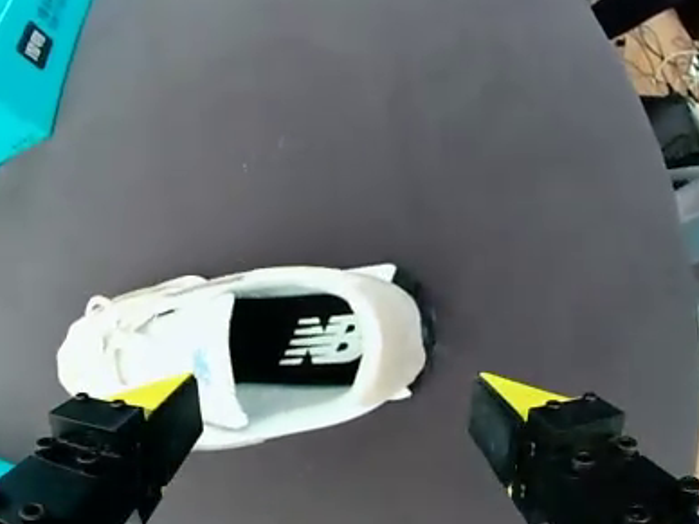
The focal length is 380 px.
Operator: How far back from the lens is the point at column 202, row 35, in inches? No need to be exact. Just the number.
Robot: 13
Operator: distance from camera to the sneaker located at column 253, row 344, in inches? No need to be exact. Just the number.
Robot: 9
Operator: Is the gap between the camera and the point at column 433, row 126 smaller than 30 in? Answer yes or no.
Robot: Yes
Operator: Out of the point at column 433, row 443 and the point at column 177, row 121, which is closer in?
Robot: point at column 433, row 443
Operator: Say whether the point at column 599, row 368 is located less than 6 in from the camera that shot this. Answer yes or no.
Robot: No
